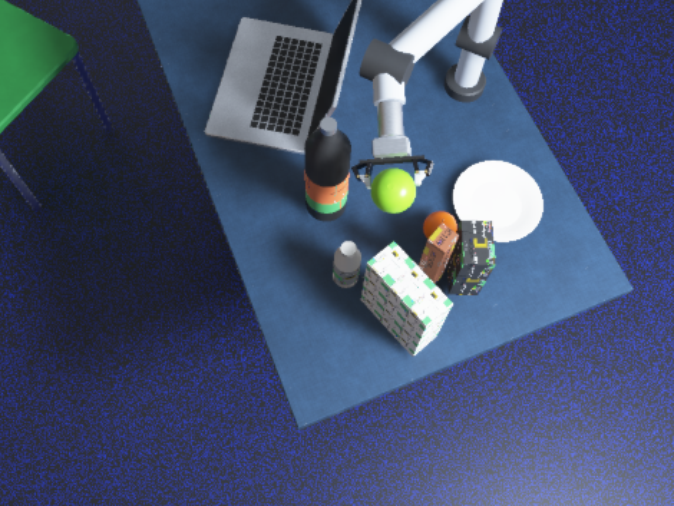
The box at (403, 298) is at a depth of 4.3 ft.
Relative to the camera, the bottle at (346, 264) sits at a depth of 4.7 ft.
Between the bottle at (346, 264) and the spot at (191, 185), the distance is 4.3 ft.
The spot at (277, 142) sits 5.4 ft from the camera.
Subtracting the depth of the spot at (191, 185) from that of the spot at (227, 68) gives -2.9 ft.
